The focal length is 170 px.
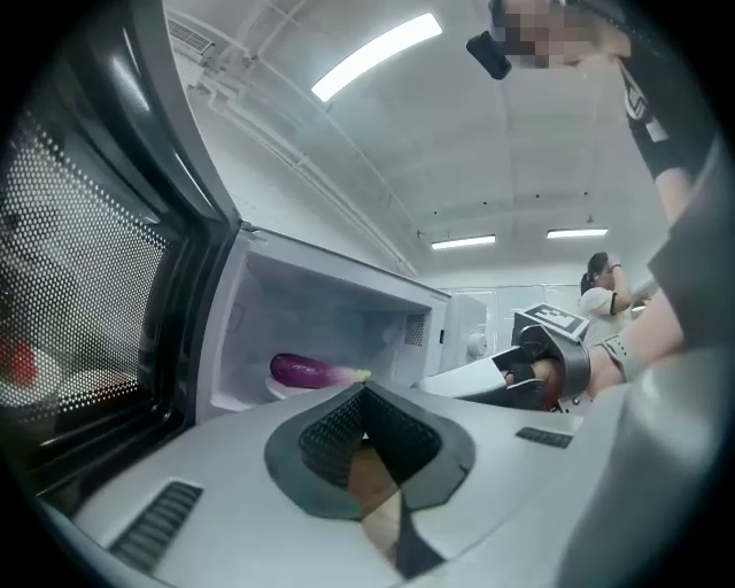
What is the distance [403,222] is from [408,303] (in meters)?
3.799

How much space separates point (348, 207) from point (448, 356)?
2.739 metres

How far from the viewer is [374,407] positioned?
8.4 cm

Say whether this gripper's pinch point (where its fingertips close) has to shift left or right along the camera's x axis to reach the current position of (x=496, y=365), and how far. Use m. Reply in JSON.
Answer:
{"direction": "right", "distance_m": 0.090}

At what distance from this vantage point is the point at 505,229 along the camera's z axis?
315.8 centimetres

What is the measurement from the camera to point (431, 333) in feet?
0.876

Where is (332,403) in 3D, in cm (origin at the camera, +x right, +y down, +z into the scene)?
(-1.8, 5.3, 7.6)

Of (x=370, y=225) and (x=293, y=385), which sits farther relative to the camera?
(x=370, y=225)

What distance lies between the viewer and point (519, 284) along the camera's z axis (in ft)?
9.907

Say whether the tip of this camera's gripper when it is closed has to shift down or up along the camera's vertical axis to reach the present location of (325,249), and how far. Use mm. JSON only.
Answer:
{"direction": "up", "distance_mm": 108}

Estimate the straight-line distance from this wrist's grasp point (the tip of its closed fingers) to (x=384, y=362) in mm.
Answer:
257

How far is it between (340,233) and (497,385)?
3137mm

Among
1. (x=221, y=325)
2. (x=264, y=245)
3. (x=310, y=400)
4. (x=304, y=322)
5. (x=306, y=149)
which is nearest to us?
(x=310, y=400)

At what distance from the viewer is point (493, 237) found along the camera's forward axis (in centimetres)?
257.4

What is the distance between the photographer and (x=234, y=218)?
138 millimetres

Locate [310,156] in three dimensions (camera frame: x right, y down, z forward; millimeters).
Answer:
(-860, -2058, 2107)

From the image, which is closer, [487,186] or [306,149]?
[306,149]

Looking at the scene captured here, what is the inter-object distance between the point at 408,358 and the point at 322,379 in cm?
15.0

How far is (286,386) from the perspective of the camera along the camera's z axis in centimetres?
21.4

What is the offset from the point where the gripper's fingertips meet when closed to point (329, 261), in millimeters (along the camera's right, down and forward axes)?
(-57, -95, 98)

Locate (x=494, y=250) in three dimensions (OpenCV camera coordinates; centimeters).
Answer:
(297.9, -103.5, 350.7)

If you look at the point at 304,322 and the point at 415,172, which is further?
the point at 415,172

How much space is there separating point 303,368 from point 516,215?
4.334 meters

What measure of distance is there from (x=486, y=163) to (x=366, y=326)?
10.973ft

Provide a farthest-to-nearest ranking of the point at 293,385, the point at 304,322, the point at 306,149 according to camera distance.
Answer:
1. the point at 306,149
2. the point at 304,322
3. the point at 293,385

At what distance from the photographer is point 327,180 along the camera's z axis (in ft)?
6.770

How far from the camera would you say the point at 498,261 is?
133.60 inches
